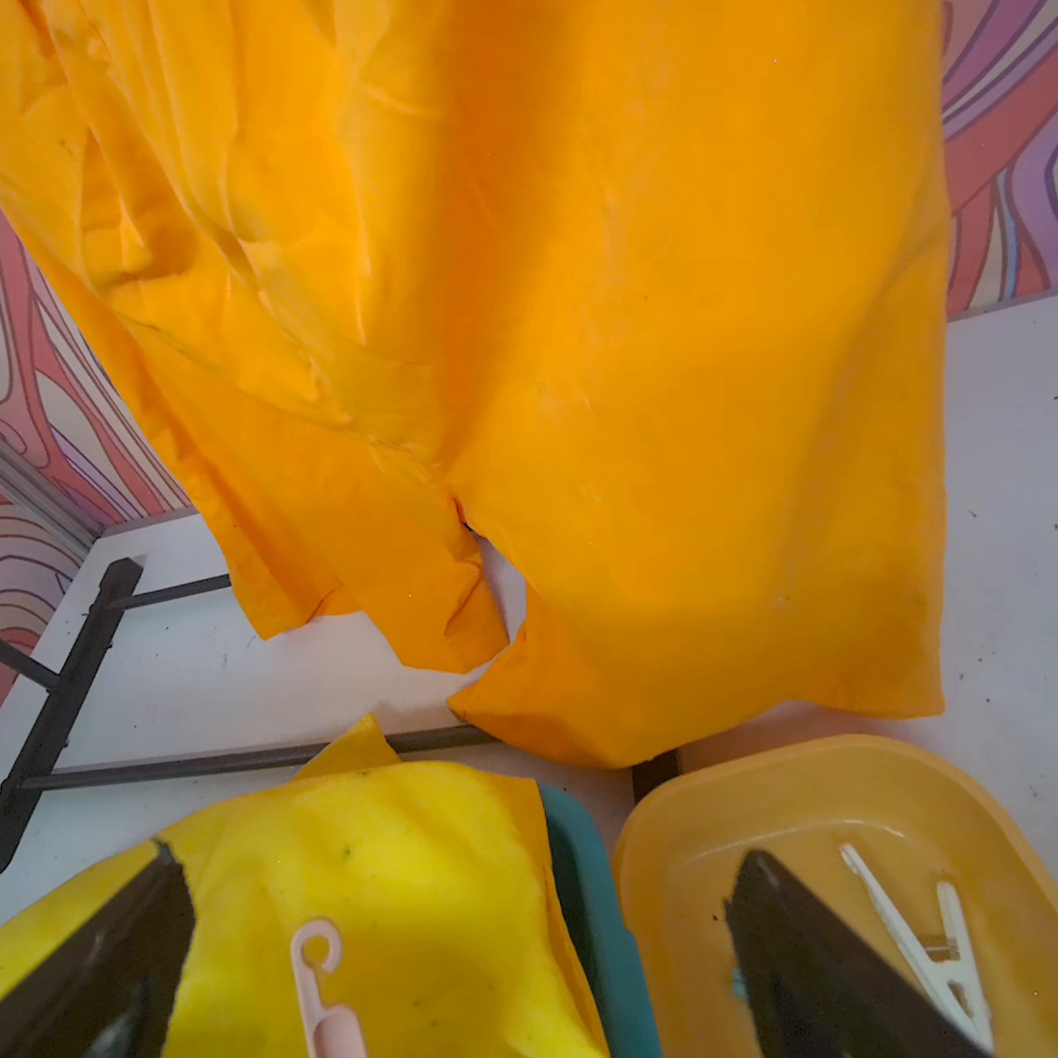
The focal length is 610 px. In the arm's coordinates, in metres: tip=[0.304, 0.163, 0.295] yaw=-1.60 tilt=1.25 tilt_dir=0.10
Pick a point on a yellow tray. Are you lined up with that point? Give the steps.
Yellow tray: pixel (865, 791)
Going straight down, the gripper lands at: (648, 1046)
Offset right in the image ≈ 0.115 m
Offset up in the image ≈ 0.097 m
Image right, in the arm's axes = (cos(yaw), sin(yaw)) = (cos(-1.60), sin(-1.60)) = (-0.029, -1.000)
Image up, in the arm's axes = (-sin(yaw), cos(yaw)) = (1.000, -0.029)
Move = offset right × image right + offset up × image up = 0.115 × (-0.029, -1.000) + 0.097 × (1.000, -0.029) = (0.094, -0.118) m
New position = tip + move = (0.304, 0.163) + (0.094, -0.118) = (0.398, 0.045) m
Distance to move = √(0.094² + (-0.118)²) = 0.151 m
Lined up (within 0.02 m)? 0.151 ≥ 0.02, so no
